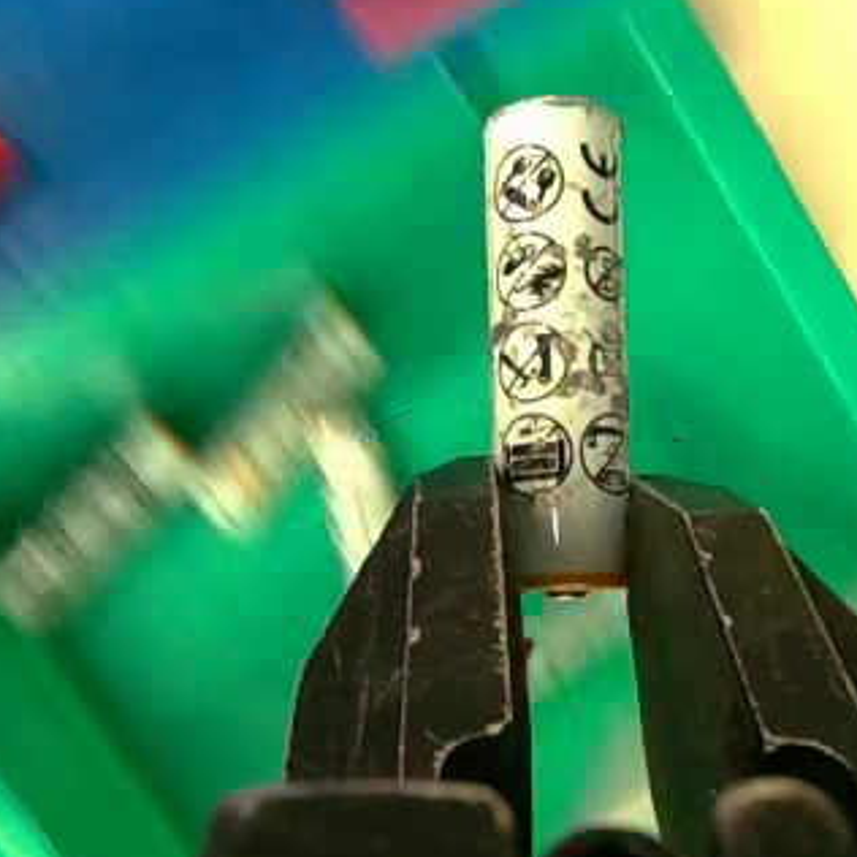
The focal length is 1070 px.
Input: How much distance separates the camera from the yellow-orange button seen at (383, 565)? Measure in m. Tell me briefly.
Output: There isn't a yellow-orange button in this view.
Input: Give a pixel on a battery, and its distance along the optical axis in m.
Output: (557, 321), 0.101 meters
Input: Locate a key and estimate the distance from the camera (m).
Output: I don't see a key.
